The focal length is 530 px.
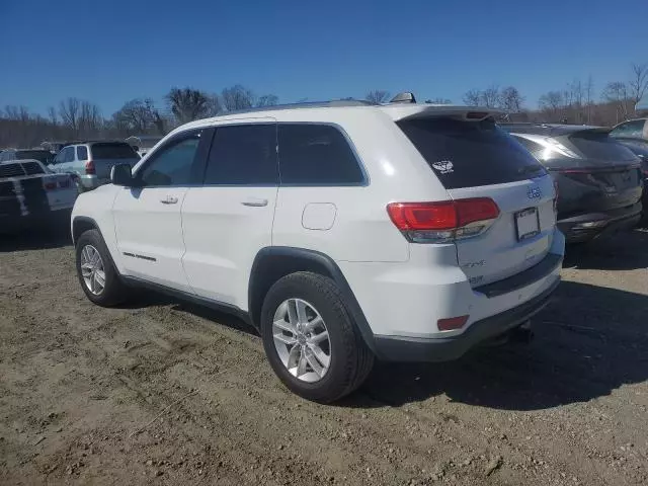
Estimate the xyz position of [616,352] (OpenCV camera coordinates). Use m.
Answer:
(2.13, 0.80, 3.83)

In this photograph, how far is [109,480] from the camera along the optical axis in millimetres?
2631

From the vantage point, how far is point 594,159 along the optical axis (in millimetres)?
5707

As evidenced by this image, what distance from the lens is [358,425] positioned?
3029 millimetres

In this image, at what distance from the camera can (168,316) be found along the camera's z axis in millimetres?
4980

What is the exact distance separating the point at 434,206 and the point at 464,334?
699mm

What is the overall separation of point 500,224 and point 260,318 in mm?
1660

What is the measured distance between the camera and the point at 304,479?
2600 mm

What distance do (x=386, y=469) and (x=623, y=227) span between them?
4591 millimetres

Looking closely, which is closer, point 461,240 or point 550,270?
point 461,240

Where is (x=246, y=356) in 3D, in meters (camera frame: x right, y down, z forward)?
(-0.59, 0.87, 4.00)

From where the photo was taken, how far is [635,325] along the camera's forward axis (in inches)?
169

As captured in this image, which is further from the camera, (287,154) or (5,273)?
(5,273)

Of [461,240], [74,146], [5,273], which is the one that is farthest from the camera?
[74,146]

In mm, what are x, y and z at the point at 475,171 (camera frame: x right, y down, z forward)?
(860, -406, 2992)

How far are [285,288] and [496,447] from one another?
4.83 feet

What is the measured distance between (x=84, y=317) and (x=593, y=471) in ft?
14.5

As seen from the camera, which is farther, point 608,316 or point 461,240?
point 608,316

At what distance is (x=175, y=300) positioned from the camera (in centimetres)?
546

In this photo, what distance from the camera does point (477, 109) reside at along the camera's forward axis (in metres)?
3.24

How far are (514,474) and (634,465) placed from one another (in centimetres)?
60

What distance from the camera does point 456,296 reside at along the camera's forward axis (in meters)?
2.69

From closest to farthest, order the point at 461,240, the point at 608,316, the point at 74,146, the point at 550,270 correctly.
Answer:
the point at 461,240, the point at 550,270, the point at 608,316, the point at 74,146
